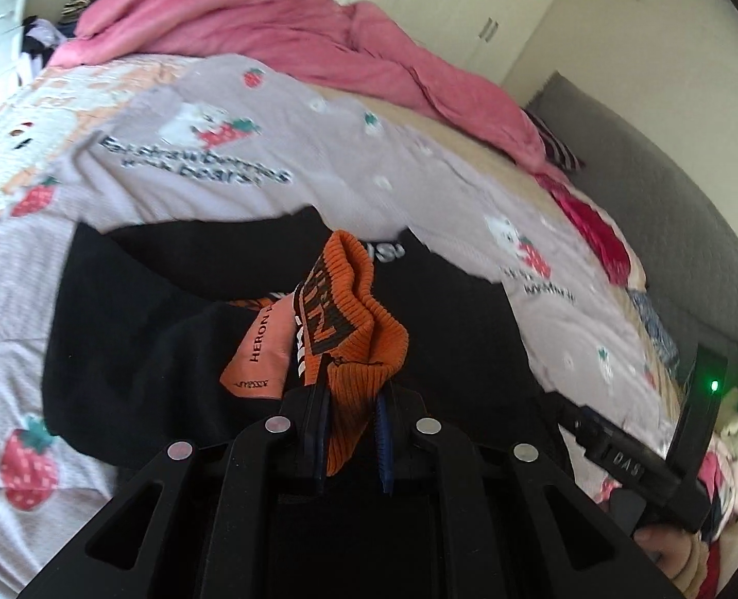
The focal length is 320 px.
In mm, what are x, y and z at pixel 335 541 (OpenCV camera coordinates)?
(-18, 149, 152)

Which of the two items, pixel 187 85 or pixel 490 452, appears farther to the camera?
pixel 187 85

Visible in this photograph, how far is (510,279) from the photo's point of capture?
0.46 meters

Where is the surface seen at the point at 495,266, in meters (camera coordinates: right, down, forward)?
(0.196, -0.050, 0.461)

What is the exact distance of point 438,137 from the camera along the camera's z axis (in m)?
0.84

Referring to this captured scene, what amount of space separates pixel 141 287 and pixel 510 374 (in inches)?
13.96

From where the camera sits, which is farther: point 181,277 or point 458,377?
point 458,377

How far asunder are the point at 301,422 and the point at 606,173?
5.957 feet

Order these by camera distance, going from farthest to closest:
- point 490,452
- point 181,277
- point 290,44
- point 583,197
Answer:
point 583,197
point 290,44
point 181,277
point 490,452

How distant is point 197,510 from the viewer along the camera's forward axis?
0.05 meters

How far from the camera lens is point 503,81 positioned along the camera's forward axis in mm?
2224

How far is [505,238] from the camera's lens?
56.2 cm

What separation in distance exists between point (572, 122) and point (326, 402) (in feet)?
6.87

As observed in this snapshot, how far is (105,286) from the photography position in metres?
0.17

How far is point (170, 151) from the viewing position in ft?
1.00

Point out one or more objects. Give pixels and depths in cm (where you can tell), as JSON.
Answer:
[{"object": "black garment", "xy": [146, 332], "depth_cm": 17.3}, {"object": "red cloth", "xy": [594, 229], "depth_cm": 96.0}, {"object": "orange label", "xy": [259, 357], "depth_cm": 18.2}, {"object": "orange ribbed cuff", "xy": [352, 291], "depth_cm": 11.2}, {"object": "grey headboard", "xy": [661, 167]}]

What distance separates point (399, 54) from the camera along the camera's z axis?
830mm

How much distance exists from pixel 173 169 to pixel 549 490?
404 millimetres
